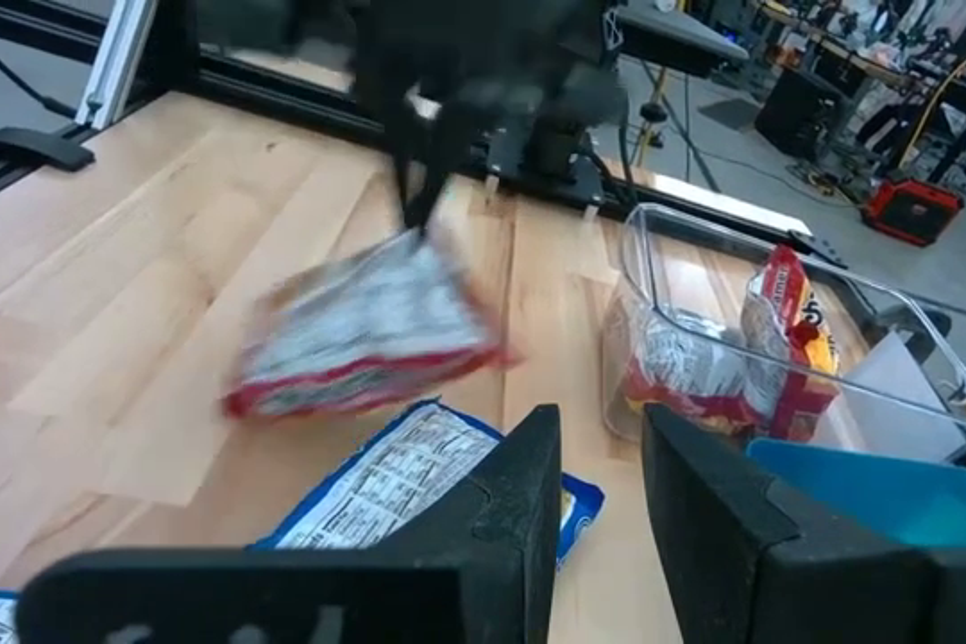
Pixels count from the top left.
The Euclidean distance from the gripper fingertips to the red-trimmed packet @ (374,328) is 18 centimeters.
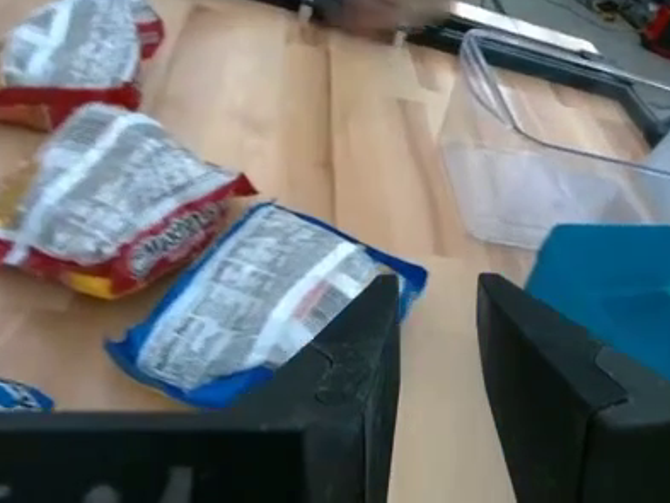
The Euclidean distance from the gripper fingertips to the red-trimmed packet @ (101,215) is 21 centimeters.
